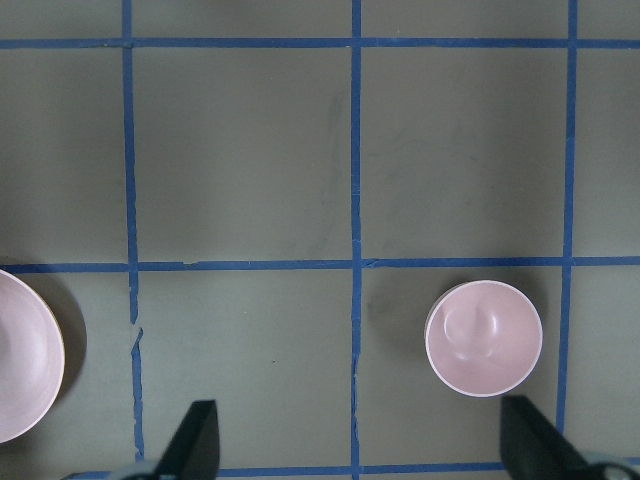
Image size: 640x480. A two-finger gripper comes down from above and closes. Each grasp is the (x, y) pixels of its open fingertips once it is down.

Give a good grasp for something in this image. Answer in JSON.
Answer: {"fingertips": [[432, 382], [460, 346]]}

